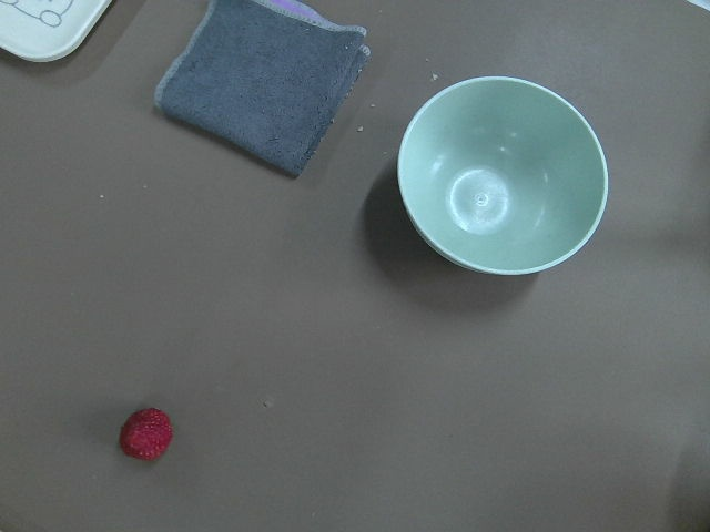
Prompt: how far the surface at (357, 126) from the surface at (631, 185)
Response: Approximately 21.3 centimetres.

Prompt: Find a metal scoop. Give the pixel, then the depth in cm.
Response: I don't see any metal scoop in this image.

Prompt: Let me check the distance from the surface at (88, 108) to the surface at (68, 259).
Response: Somewhere around 11.9 centimetres.

